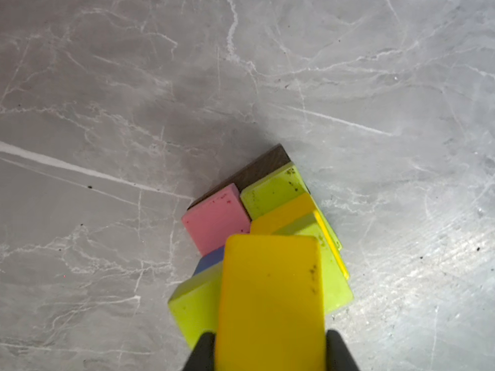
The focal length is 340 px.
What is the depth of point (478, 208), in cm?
20.7
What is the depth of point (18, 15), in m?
0.194
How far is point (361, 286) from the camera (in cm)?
21.3
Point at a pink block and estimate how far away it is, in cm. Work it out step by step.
Pixel: (217, 217)
Opposite edges: (189, 234), (243, 206)
Apparent size = √((243 - 189)² + (234 - 206)²) = 61 px
Physical size ≈ 2.9 cm
Depth = focal length · physical size / apparent size = 340 · 2.9 / 61 = 16.2 cm
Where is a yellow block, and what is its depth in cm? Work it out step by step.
Pixel: (270, 335)
Opposite edges: (218, 323), (323, 323)
Apparent size = 323 - 218 = 105 px
Physical size ≈ 2.8 cm
Depth = focal length · physical size / apparent size = 340 · 2.8 / 105 = 9.1 cm
